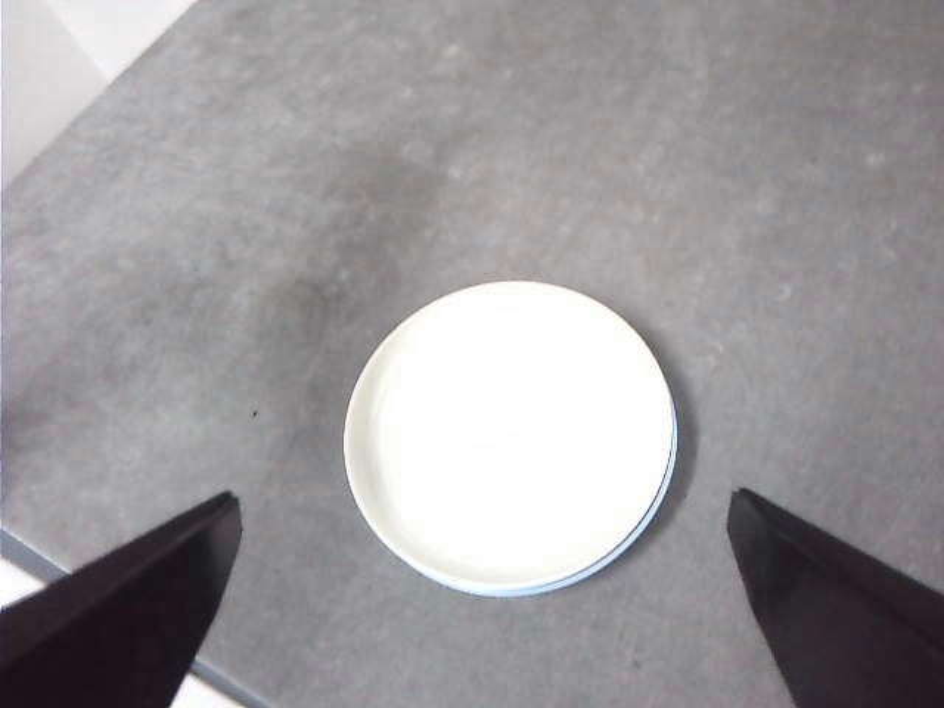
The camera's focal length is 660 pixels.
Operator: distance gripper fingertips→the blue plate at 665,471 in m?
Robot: 0.284 m
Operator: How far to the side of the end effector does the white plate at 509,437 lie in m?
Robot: right 0.017 m
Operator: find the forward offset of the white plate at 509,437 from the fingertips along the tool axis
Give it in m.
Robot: 0.280 m
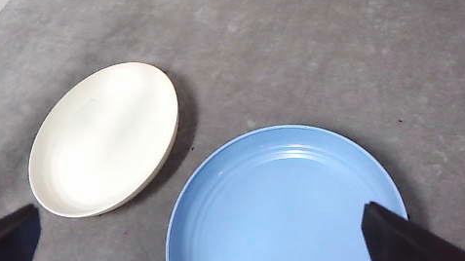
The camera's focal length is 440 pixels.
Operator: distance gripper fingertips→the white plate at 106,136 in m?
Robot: 0.420 m
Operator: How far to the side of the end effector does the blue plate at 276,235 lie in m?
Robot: right 0.064 m
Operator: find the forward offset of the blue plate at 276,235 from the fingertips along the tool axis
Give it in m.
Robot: 0.207 m
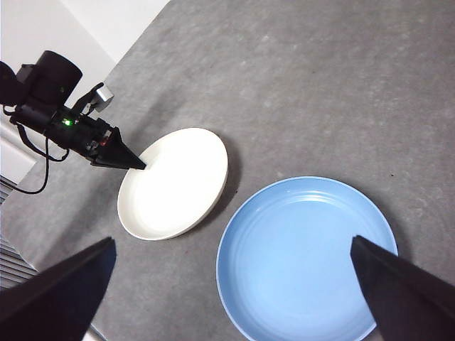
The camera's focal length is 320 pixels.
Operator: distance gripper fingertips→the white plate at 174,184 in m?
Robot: 0.408 m
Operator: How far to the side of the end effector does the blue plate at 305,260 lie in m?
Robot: right 0.082 m
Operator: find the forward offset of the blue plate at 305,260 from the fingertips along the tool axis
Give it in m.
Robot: 0.199 m
